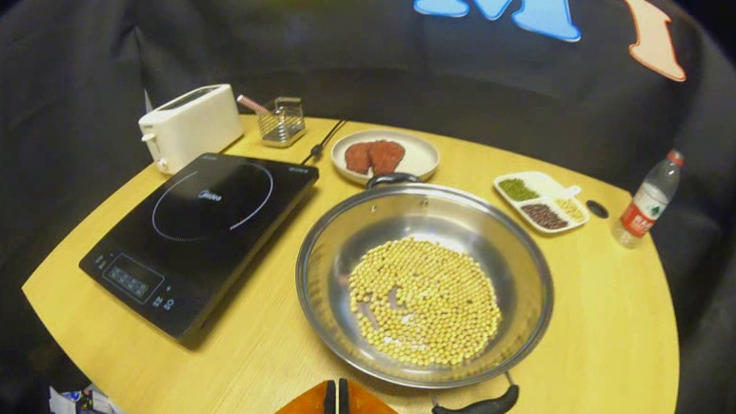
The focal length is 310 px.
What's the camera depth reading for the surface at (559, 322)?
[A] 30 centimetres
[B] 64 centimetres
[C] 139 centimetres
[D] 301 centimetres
A
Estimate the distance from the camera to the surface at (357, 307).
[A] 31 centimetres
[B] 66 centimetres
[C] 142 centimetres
A
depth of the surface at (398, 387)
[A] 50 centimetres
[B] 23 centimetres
B
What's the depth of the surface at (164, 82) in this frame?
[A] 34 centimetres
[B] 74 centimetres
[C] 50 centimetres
B
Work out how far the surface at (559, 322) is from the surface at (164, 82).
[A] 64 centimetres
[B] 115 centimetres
B
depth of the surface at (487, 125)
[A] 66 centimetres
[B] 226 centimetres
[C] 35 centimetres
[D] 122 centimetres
A
